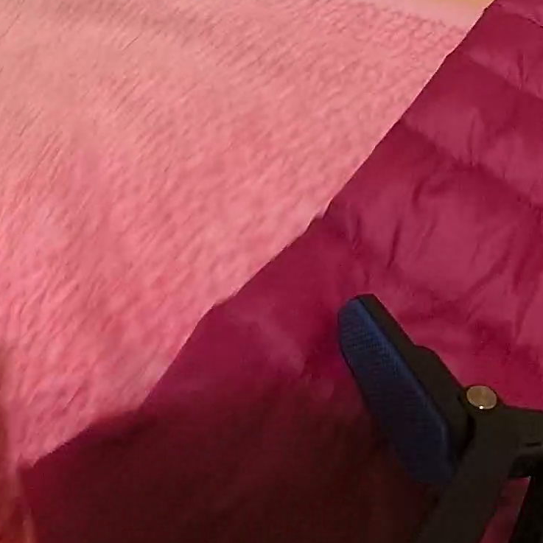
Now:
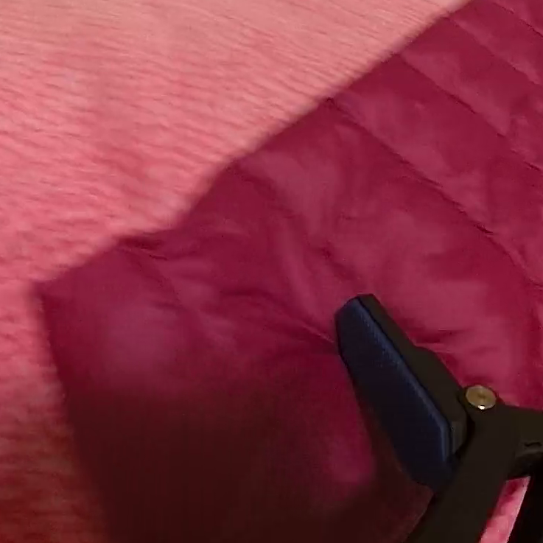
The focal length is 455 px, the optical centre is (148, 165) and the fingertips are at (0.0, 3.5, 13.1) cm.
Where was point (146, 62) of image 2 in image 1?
[119, 182]
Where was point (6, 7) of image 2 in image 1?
out of view
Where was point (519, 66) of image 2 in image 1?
out of view
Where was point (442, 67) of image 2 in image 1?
[459, 126]
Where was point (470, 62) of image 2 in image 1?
[493, 110]
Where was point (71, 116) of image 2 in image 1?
[44, 263]
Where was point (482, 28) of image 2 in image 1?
[501, 54]
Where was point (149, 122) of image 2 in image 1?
[126, 264]
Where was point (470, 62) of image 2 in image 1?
[493, 111]
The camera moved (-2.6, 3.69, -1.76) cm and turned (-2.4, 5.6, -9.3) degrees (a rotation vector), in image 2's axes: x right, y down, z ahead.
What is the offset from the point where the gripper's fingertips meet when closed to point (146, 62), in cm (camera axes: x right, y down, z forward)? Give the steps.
Match in image 1: (119, 182)
Lens distortion: small
With the camera's turn undone = (119, 182) rotated by (2.4, -5.6, 9.3) degrees = (73, 154)
Shift in y = 154 − 62 = 92 px
Pixels from centre = 154 − 165 = -11 px
Depth = (focal length × move down − pixels from centre × move ahead) / shift = (455 × 3.69 − (-11) × (-1.76)) / 92 = (1678.95 − 19.36) / 92 = 1659.59 / 92 = 18.0 cm
Right of the camera = (x − centre x) × depth / focal length = (146 − 148) × 18.0 / 455 = -0.1 cm
Down from the camera = (y − centre y) × depth / focal length = (62 − 165) × 18.0 / 455 = -4.1 cm
From the fingertips = (right, down, depth) − fingertips = (-0.1, -4.1, 18.0) − (0.0, 3.5, 13.1) = (-0.1, -7.6, 4.9) cm
Between the fingers? no
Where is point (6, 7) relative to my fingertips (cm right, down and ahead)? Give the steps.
Match in image 1: out of view, so can't triangulate
Depth by eye ≈ 21.5 cm
Right of the camera ≈ -7.3 cm
Down from the camera ≈ -8.1 cm
From the fingertips = (right, down, depth) − fingertips = (-7.3, -8.1, 21.5) − (0.0, 3.5, 13.1) = (-7.3, -11.6, 8.4) cm
Between the fingers? no
